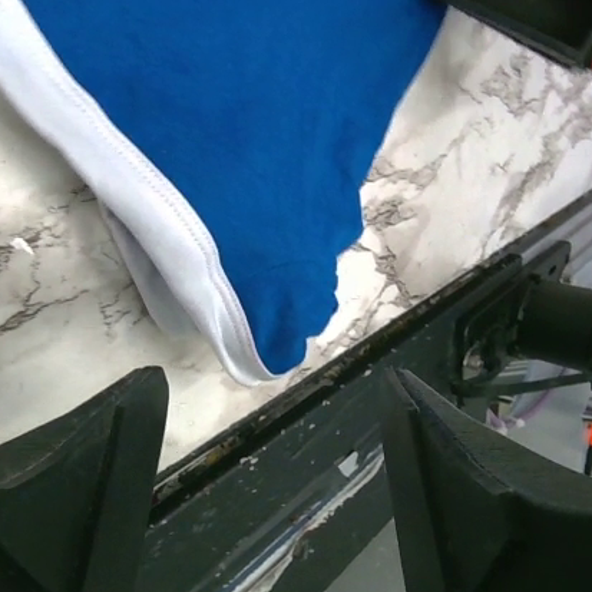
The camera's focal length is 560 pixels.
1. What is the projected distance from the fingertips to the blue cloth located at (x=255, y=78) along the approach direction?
Close to 10.5 cm.
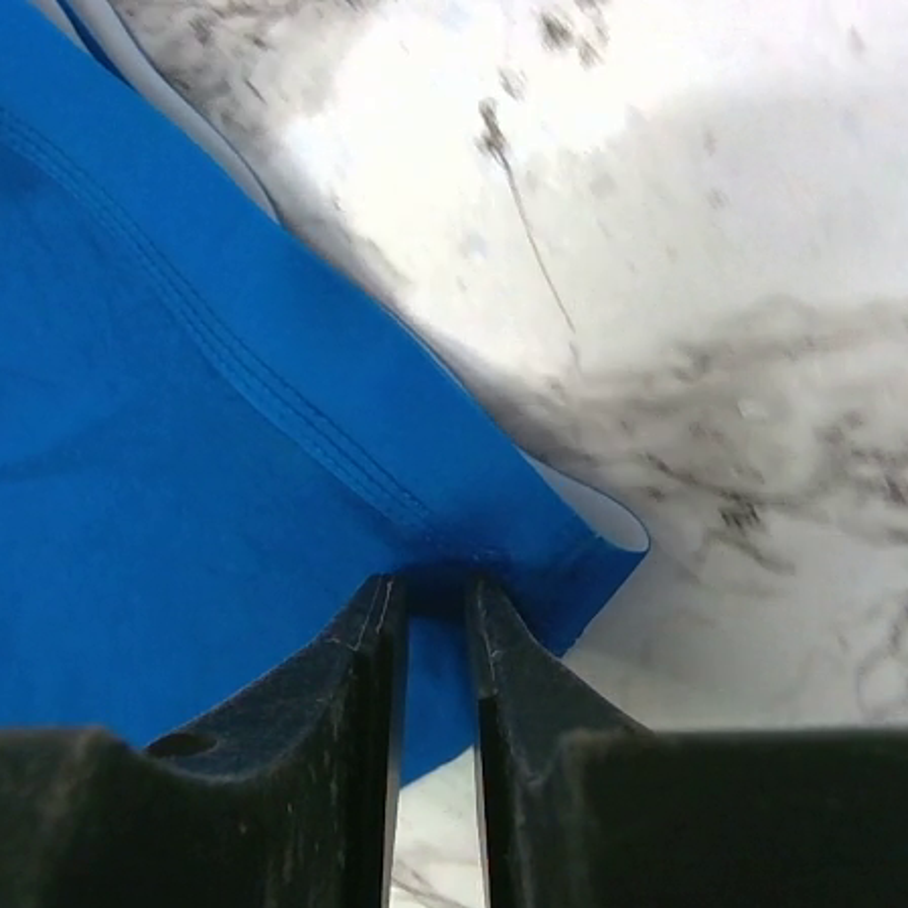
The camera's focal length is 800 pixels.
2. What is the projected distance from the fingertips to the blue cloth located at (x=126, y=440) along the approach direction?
Close to 3.9 cm.
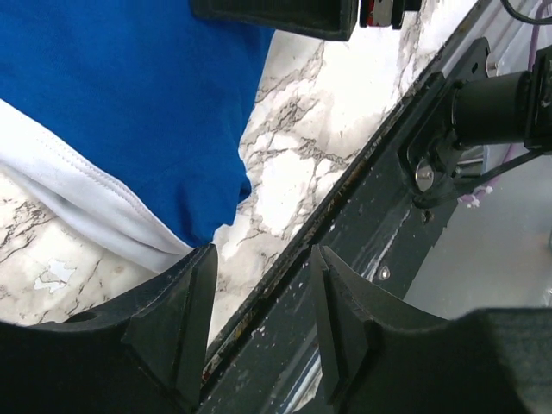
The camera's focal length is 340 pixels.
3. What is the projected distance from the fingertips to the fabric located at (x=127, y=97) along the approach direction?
Close to 4.5 cm.
